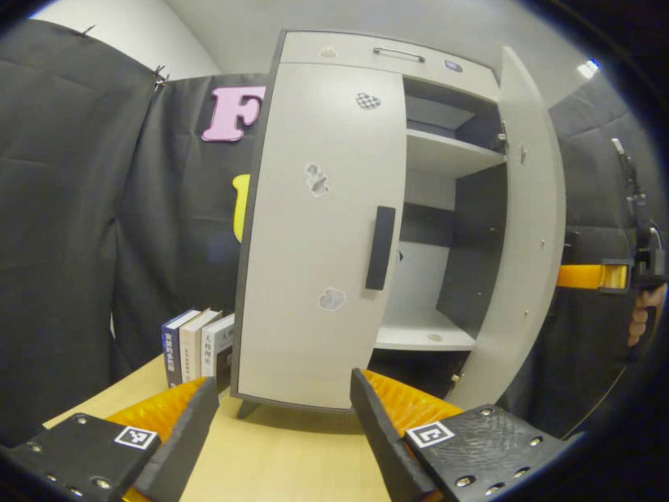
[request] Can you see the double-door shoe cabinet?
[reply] yes
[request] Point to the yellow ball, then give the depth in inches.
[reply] no yellow ball in this image
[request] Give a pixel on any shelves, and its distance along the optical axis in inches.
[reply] (450, 156), 22.5 in
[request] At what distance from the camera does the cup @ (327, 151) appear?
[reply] can't see any cup
